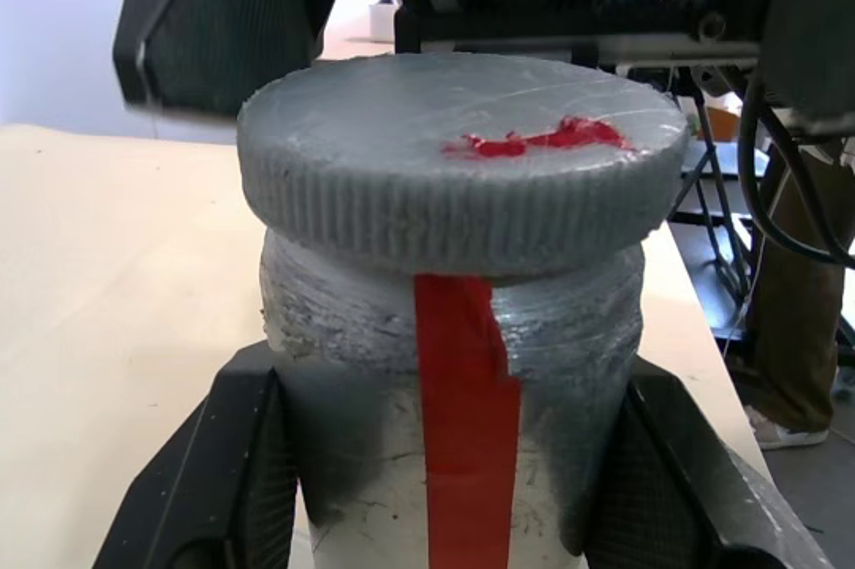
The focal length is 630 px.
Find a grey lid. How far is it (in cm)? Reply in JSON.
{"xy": [361, 169], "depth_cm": 5.5}
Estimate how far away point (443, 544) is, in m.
0.07
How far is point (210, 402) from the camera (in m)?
0.07
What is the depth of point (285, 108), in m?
0.07
